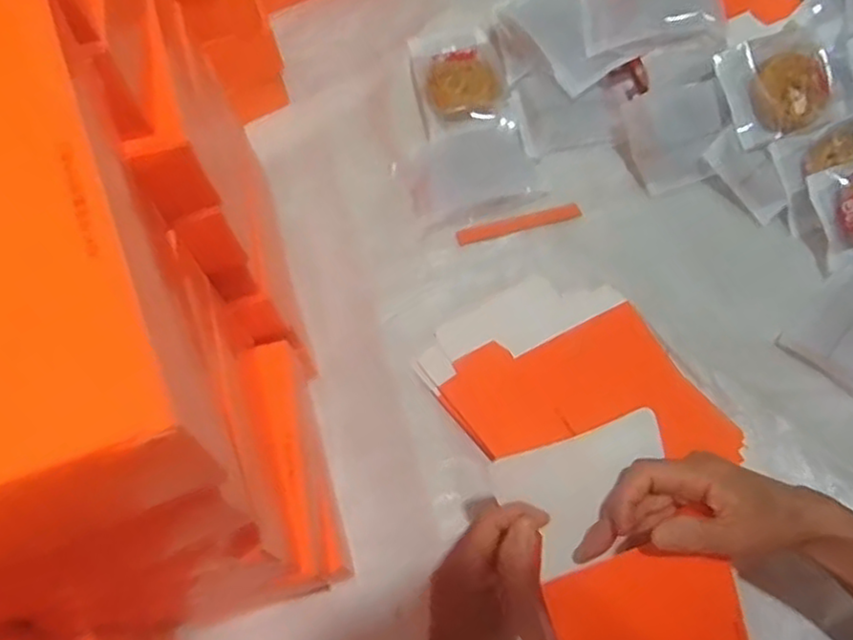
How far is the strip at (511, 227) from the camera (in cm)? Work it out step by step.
Edge pixels: (456, 238), (580, 210)
Actual size ≈ 11.9 cm
Apparent size = √((580 - 456)² + (238 - 210)²) = 127 px
Focal length ≈ 700 px
Depth = focal length × actual size / apparent size = 700 × 11.9 / 127 = 65.6 cm
